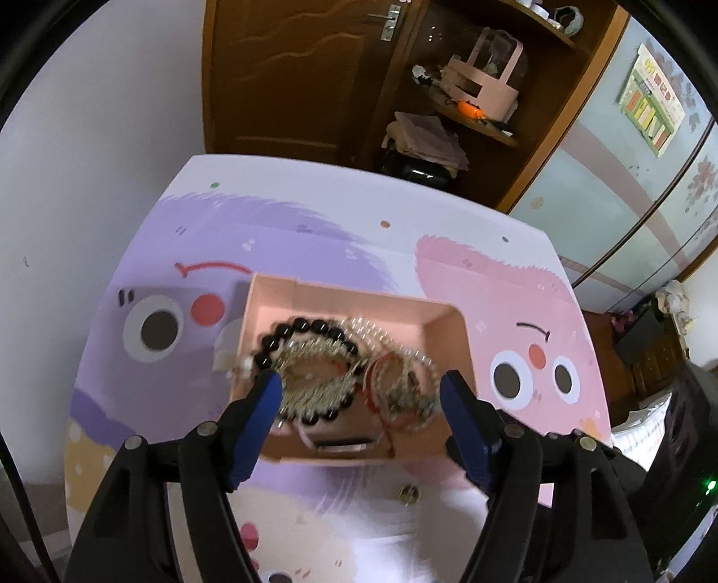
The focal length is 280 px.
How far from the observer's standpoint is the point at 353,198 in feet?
1.127

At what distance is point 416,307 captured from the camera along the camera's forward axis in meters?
0.235

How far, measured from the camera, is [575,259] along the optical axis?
3.326 feet

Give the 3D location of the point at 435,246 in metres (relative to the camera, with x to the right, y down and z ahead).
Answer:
(0.099, -0.073, 0.335)

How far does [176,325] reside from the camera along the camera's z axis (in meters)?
0.206

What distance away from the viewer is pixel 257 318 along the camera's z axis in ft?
0.734

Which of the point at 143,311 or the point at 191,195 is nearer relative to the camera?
the point at 143,311

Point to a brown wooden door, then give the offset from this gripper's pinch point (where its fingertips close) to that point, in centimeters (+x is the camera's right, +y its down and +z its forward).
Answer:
(286, 76), offset (-31.6, -105.4, 75.7)

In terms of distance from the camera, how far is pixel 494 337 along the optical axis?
0.284 metres

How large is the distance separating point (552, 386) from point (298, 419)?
0.977 feet

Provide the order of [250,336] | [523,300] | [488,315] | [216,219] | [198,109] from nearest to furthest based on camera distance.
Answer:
[250,336] → [216,219] → [488,315] → [523,300] → [198,109]

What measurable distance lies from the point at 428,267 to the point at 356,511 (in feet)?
0.852

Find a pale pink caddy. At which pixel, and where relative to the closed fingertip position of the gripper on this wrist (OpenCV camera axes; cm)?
[484,85], offset (37.7, -68.5, 43.1)

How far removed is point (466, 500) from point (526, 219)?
3.156 ft

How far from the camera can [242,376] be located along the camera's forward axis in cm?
17.1

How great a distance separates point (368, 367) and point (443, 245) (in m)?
0.216

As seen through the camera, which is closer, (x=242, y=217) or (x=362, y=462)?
(x=362, y=462)

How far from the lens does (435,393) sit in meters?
0.223

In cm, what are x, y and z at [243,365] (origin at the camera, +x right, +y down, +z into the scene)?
(-7.8, 4.2, 17.6)
